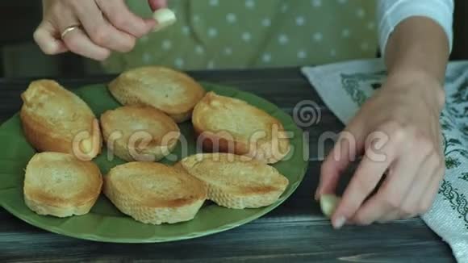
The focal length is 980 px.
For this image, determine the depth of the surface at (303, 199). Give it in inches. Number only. 32.9
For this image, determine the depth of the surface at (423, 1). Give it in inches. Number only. 37.2
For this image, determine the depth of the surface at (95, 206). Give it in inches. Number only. 31.1
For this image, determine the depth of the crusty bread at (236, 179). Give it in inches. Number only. 32.0
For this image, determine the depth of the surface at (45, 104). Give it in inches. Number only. 35.7
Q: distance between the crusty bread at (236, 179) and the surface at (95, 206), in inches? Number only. 4.6
